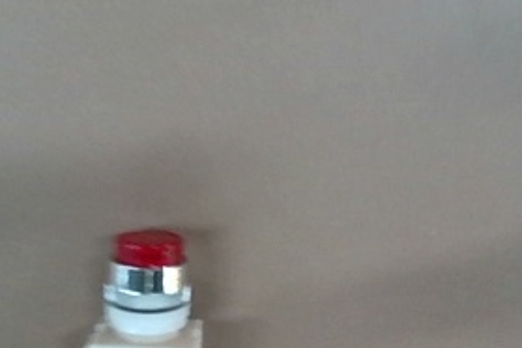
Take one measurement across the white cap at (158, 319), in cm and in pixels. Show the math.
Actual size ≈ 2.6 cm
Edges: (109, 321), (188, 318)
Size in the image = √((188 − 109)² + (321 − 318)²) = 79 px
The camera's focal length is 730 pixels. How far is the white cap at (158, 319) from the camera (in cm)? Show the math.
Distance from the camera = focal length × actual size / size in the image = 730 × 2.6 / 79 = 24.0 cm
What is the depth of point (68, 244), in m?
0.26
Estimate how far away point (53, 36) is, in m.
0.24
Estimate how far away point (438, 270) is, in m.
0.26
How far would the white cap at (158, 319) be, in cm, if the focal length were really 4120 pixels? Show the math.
Distance from the camera = focal length × actual size / size in the image = 4120 × 2.6 / 79 = 135.6 cm
